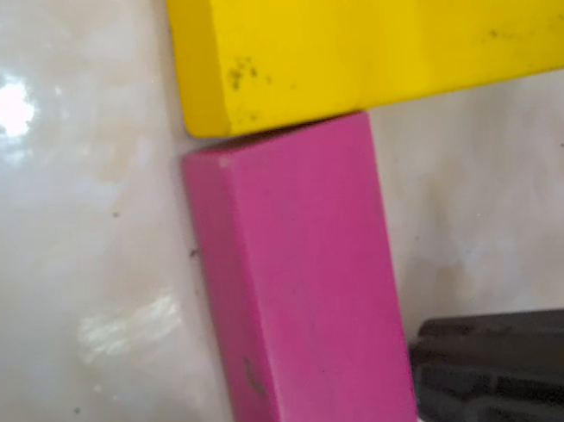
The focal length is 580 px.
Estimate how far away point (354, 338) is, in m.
0.09
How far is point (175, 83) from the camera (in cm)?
9.2
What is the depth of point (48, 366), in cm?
8.4
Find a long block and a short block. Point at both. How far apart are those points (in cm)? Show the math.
Long block: at (372, 15), depth ≈ 9.2 cm
Short block: at (300, 328), depth ≈ 8.8 cm
Gap in the image plane ≈ 4.7 cm
Depth gap = 9.2 - 8.8 = 0.4 cm
Total distance = √(gap in the image plane² + depth gap²) = √(4.7² + 0.4²) = 4.7 cm
